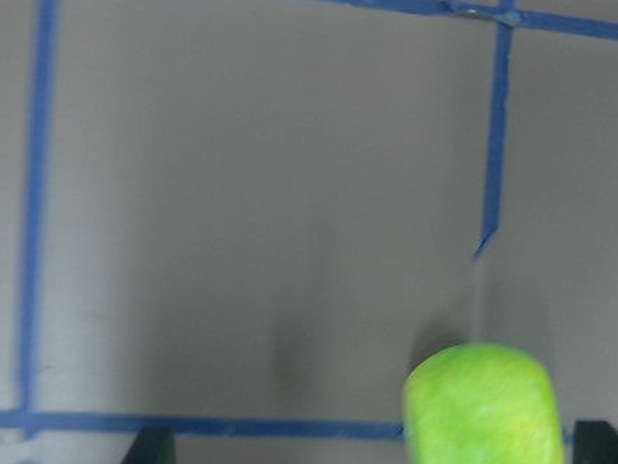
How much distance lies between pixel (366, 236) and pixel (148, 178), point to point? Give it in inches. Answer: 5.3 in
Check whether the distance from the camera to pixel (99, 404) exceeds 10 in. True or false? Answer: true
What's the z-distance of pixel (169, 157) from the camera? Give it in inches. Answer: 15.2 in
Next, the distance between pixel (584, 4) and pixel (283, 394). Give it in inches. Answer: 11.9 in
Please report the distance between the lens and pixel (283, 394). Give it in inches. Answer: 15.7 in
